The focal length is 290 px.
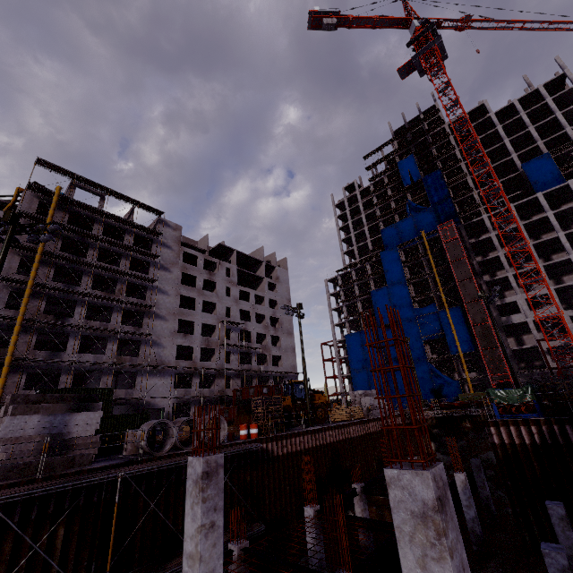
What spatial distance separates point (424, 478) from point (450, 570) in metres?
0.88

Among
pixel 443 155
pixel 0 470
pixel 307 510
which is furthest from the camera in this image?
pixel 443 155

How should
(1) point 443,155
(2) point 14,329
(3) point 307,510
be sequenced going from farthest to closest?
1. (1) point 443,155
2. (2) point 14,329
3. (3) point 307,510

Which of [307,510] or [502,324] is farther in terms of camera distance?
[502,324]

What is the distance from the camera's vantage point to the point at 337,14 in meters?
60.8

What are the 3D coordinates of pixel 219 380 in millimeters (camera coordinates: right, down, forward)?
(-10680, 14981, 45875)

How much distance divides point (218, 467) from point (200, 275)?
45.3 meters

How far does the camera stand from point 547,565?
30.2 ft

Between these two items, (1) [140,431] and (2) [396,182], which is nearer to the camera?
(1) [140,431]

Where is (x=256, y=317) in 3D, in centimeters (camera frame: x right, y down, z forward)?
(-640, 659, 6116)

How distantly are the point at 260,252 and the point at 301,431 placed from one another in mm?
47335

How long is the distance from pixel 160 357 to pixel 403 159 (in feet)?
225

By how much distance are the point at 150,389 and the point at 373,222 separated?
217ft

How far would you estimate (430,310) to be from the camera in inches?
2119

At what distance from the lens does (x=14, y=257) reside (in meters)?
31.6

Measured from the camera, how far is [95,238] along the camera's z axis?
37.8m

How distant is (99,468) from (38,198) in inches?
1449

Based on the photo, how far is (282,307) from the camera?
28.4 meters

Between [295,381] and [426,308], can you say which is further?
[426,308]

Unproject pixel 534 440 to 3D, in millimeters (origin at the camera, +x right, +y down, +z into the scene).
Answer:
(14105, 8717, 16266)

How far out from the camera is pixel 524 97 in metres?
57.9

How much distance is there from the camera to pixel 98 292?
3669 centimetres

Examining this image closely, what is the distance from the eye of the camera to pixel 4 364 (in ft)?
86.8
